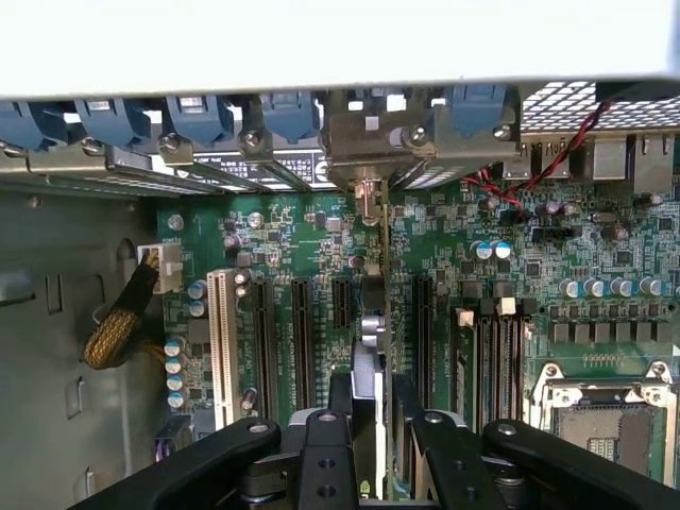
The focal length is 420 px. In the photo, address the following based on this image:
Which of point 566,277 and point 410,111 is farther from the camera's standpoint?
point 566,277

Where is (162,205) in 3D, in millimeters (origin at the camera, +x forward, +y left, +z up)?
(215, 91, 28)

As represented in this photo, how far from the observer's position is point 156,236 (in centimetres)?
22.1

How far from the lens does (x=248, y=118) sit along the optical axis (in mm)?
100

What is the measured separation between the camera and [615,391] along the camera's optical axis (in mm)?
215

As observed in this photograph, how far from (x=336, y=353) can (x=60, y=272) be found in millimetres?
129

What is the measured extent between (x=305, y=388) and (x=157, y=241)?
0.110m

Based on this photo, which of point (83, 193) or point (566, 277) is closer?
point (83, 193)

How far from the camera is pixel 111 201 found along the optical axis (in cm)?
18.9

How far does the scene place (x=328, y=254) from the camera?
0.215 m

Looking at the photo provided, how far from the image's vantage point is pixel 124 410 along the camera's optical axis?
0.197m

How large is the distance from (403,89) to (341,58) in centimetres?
4.1

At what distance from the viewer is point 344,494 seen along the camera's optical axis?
7.3cm

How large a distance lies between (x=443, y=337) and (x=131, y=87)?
0.620ft

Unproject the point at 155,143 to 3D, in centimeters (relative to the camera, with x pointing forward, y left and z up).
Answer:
(10.5, 4.6, 2.9)

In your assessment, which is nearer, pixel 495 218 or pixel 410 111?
pixel 410 111

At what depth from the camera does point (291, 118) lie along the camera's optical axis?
0.092 metres
